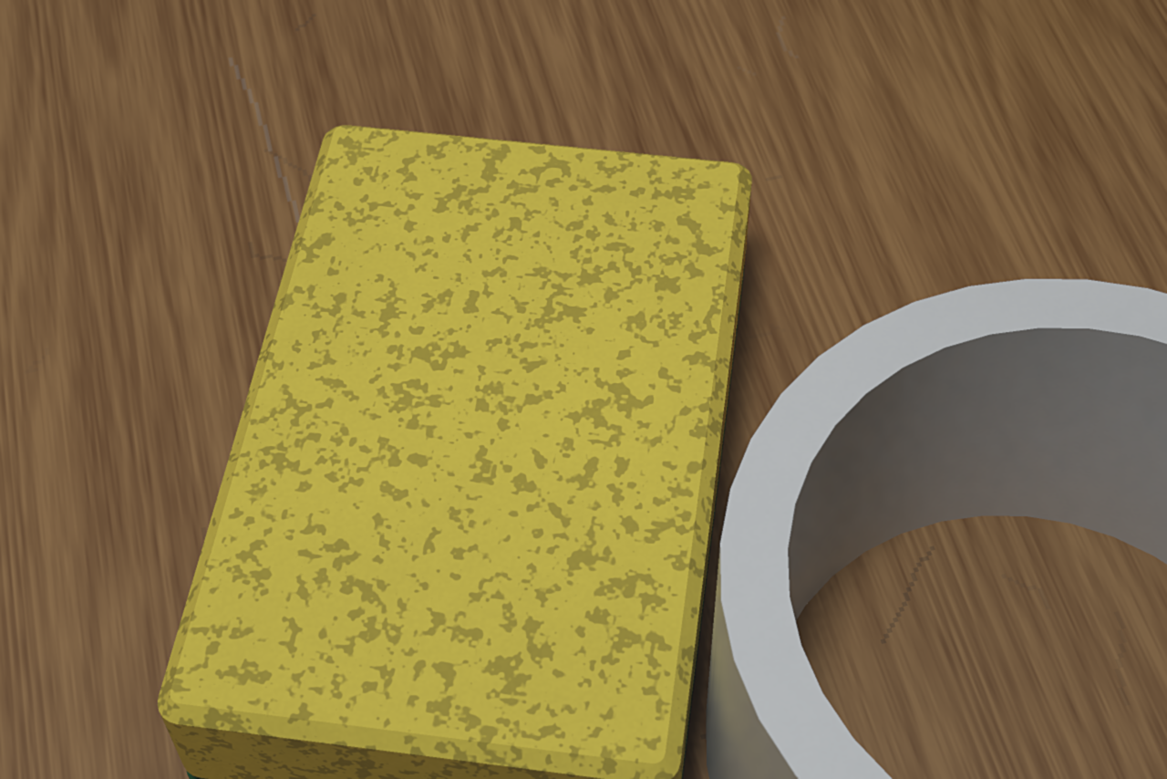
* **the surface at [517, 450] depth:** 27.1 cm
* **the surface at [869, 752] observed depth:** 27.3 cm
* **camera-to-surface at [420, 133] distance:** 30.6 cm
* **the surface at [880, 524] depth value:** 28.7 cm
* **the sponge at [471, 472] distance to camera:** 26.9 cm
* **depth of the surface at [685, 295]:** 28.7 cm
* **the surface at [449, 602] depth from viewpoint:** 25.8 cm
